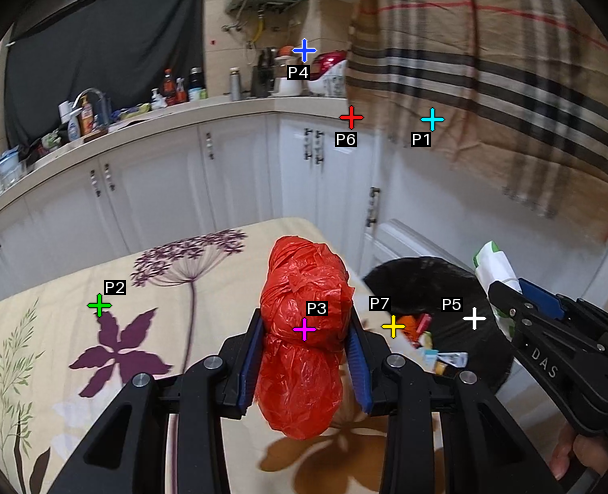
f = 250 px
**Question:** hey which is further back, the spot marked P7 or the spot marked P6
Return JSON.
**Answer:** {"value": "spot marked P6"}

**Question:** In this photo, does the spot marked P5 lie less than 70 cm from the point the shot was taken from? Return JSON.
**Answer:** {"value": true}

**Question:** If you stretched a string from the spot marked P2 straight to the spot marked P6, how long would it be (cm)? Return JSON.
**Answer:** {"value_cm": 56.1}

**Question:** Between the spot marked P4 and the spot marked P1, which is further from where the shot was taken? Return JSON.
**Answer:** {"value": "spot marked P4"}

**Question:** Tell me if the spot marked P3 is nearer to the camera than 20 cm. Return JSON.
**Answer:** {"value": true}

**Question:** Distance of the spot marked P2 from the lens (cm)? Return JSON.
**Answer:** {"value_cm": 22.6}

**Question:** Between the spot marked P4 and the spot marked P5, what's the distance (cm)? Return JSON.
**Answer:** {"value_cm": 152.1}

